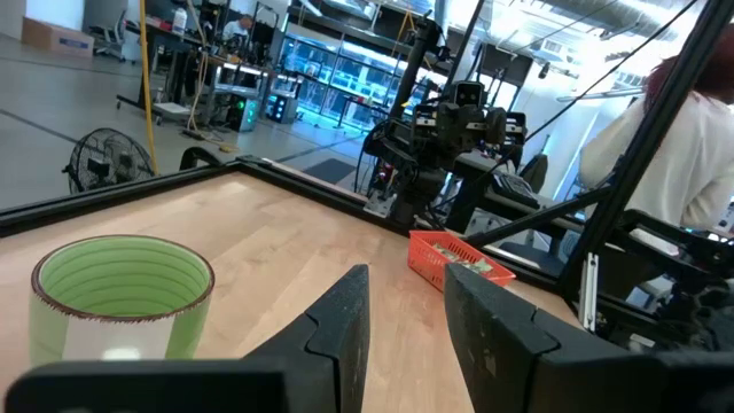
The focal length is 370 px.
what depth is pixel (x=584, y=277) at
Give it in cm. Maybe 71.3 centimetres.
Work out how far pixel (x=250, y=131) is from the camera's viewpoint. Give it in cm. I'd estimate 447.2 centimetres.
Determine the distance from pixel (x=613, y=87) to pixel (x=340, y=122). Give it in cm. roughly 327.4 centimetres
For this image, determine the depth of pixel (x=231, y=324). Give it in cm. Roughly 35.8 centimetres.
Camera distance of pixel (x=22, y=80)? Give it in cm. Maybe 376.4 centimetres.
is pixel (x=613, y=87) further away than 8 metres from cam no
